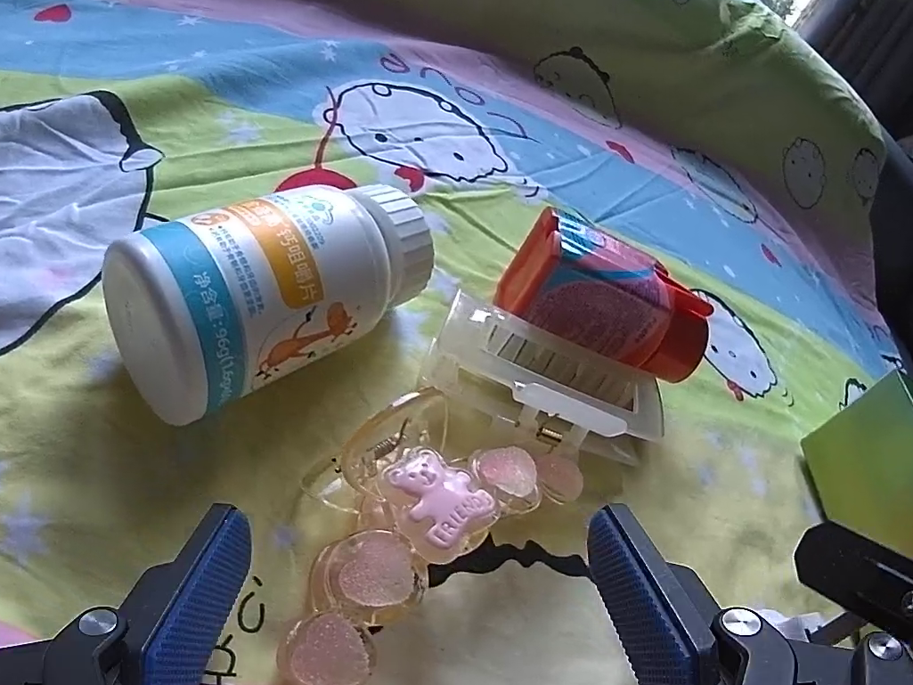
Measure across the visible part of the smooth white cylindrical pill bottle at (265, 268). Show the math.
True size ≈ 4.7 cm
Edges: (239, 203), (304, 366)
Size in pixels = √((304 - 239)² + (366 - 203)²) = 175 px
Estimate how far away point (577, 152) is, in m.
0.35
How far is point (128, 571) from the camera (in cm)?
11.6
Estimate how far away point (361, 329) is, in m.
0.16
